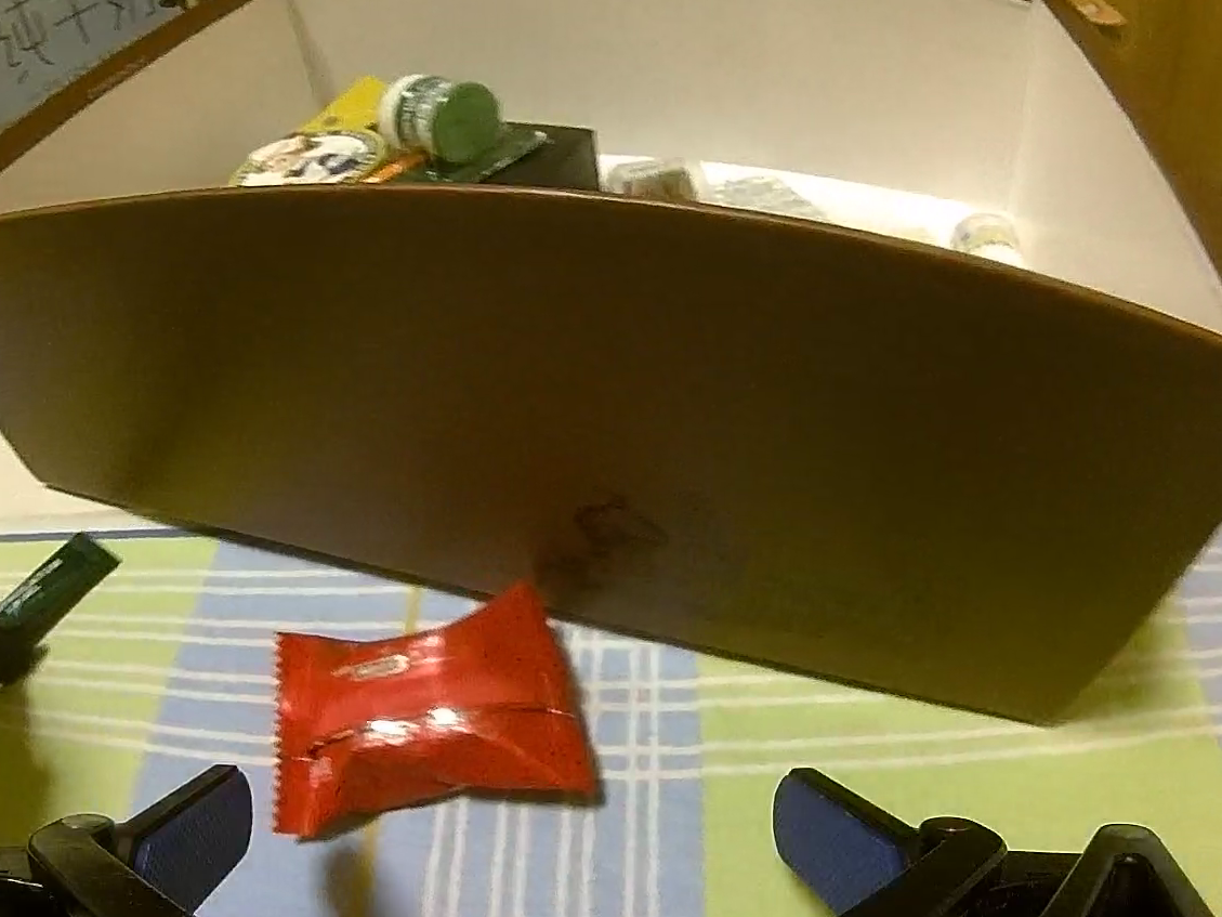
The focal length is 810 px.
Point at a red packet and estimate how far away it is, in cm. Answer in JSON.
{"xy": [415, 718], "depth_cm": 17.6}
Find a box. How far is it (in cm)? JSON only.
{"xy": [914, 469], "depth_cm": 12.3}
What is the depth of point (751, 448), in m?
0.135
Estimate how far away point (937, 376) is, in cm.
10.6
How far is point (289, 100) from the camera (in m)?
0.344
